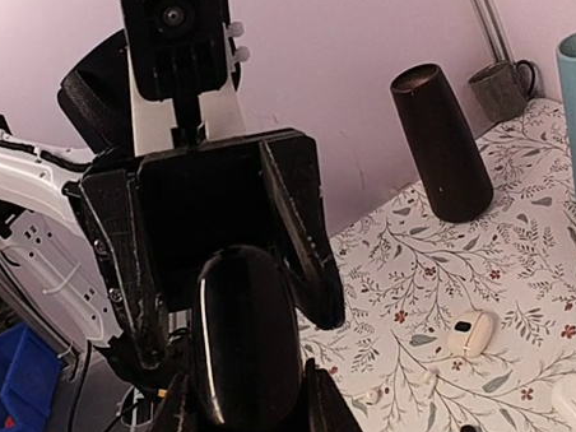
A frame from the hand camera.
Operator: Is the tool center point of the end effector to the right of the earbud located at column 468, row 431?
A: Yes
B: No
Robot: B
Operator: Retreating from the earbud located at column 468, row 431: gripper down or up in the image?
A: down
B: up
Robot: B
